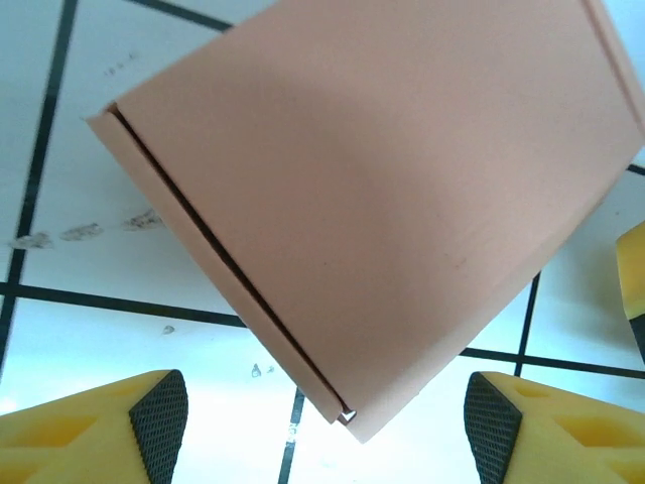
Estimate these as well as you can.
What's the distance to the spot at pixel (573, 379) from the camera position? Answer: approximately 190 millimetres
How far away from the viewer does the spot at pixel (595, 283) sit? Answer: approximately 190 millimetres
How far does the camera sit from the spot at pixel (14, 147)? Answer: approximately 121 millimetres
